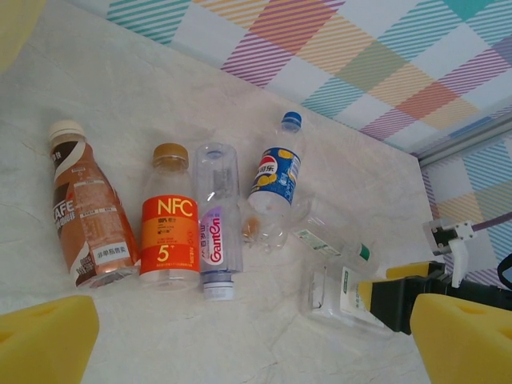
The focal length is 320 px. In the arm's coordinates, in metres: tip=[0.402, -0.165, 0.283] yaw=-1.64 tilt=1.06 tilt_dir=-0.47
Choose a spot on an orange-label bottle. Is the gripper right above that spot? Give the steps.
Orange-label bottle: at (170, 215)
Where the gripper would land: (89, 341)
Error right in the image ≈ 0.038 m
Error up in the image ≈ 0.111 m
Image right, in the arm's axes = (cos(yaw), sin(yaw)) = (cos(-1.64), sin(-1.64)) = (-0.069, -0.998)
Image up, in the arm's axes = (-sin(yaw), cos(yaw)) = (0.998, -0.069)
Move = error right × image right + error up × image up = 0.038 × (-0.069, -0.998) + 0.111 × (0.998, -0.069) = (0.108, -0.046) m
Goal = tip + move = (0.402, -0.165) + (0.108, -0.046) = (0.510, -0.211) m
Length of the move = √(0.108² + (-0.046)²) = 0.117 m
Lined up (within 0.02 m)? 0.117 ≥ 0.02, so no
